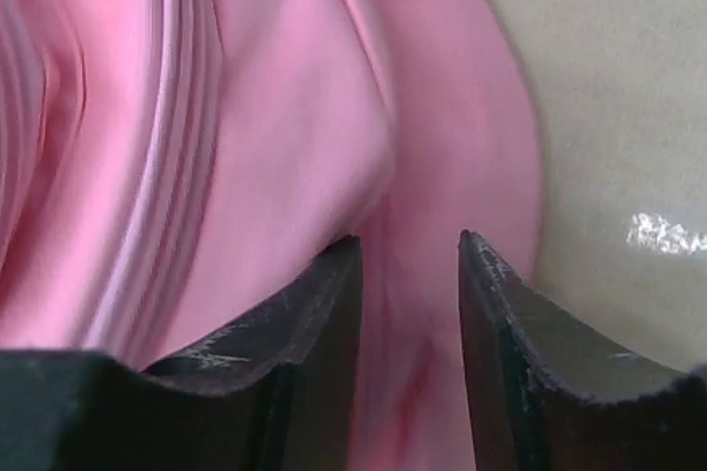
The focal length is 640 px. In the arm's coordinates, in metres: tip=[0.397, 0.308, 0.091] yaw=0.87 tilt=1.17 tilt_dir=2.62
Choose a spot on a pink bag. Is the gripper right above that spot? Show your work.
Pink bag: at (192, 47)
Going straight down, the gripper lands at: (488, 272)
Gap right in the picture ≈ -0.038 m
Gap up in the picture ≈ 0.042 m
Picture right, in the arm's axes = (cos(yaw), sin(yaw)) = (cos(0.87), sin(0.87)) = (0.645, 0.764)
Picture up, in the arm's axes = (-sin(yaw), cos(yaw)) = (-0.764, 0.645)
Move = gap right · picture right + gap up · picture up = -0.038 · (0.645, 0.764) + 0.042 · (-0.764, 0.645) = (-0.057, -0.002) m
Goal = tip + move = (0.397, 0.308) + (-0.057, -0.002) = (0.340, 0.306) m
Distance to move = √((-0.057)² + (-0.002)²) = 0.057 m
Lined up (within 0.02 m)? 0.057 ≥ 0.02, so no
